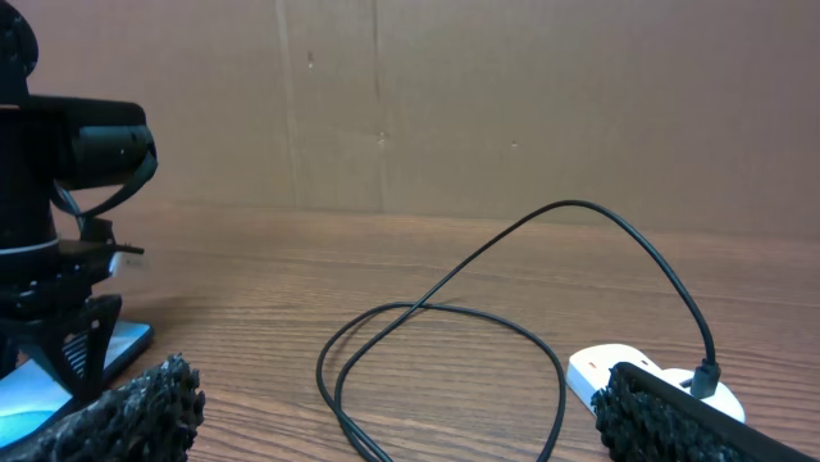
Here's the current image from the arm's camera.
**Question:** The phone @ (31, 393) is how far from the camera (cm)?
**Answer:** ~31.6 centimeters

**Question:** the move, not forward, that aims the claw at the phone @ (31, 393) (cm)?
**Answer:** left by 28.8 centimeters; down by 17.4 centimeters

